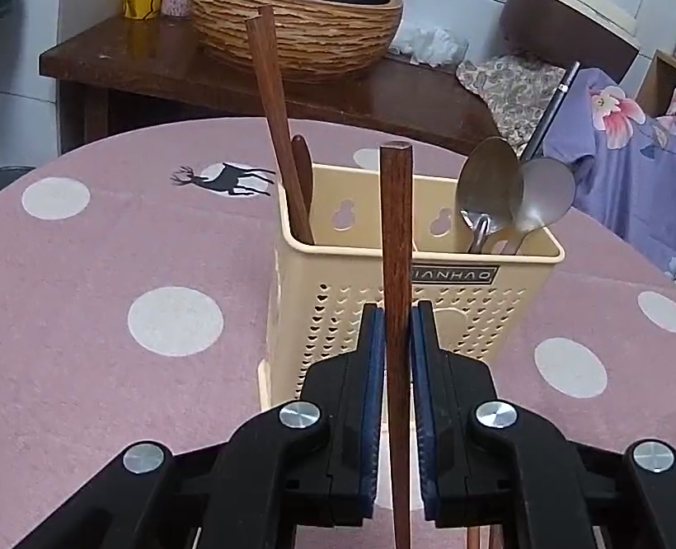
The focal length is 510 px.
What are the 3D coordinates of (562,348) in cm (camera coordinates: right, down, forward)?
(19.4, 7.1, 41.3)

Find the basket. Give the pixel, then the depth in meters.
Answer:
(348, 288), 0.225 meters

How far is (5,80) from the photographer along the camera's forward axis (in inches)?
29.80

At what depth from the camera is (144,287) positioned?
376 millimetres

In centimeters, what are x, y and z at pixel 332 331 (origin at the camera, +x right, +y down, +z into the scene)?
(-0.3, 2.8, 24.6)

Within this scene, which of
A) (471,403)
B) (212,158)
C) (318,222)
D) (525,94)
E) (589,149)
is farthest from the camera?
(525,94)

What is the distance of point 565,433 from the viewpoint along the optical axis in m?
0.34

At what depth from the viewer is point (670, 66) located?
0.98 m

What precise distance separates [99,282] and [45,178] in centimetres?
16.3

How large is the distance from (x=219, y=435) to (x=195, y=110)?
620 mm

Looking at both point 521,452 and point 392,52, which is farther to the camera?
point 392,52

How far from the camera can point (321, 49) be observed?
2.307 ft

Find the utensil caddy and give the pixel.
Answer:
(424, 288)

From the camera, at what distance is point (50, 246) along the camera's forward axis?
378 mm

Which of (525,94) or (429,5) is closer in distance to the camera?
(525,94)

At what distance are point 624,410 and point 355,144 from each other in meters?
0.45

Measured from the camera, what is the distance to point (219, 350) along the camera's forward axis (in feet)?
1.14

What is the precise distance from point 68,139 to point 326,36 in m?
0.55

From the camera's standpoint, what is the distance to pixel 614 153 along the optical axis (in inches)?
27.23
